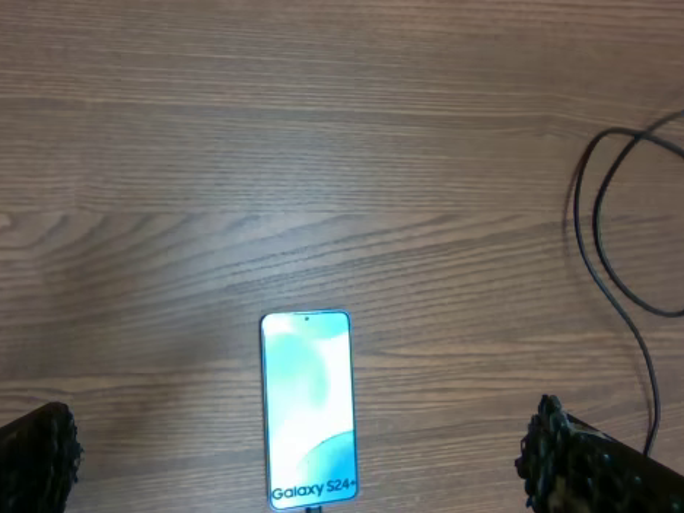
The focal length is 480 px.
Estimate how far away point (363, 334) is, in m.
0.414
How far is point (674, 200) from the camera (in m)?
0.514
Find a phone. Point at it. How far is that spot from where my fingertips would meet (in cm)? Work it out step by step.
Where the fingertips would meet: at (304, 431), depth ≈ 9.5 cm
Phone: at (312, 464), depth ≈ 38.8 cm
Ahead = object depth - fingertip depth = 38.8 - 9.5 = 29.3 cm
Right of the fingertips ≈ 0.4 cm
Down from the fingertips ≈ 13.1 cm
Total distance = √(ahead² + right² + down²) = √(29.3² + 0.4² + 13.1²) = 32.1 cm
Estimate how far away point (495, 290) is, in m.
0.450
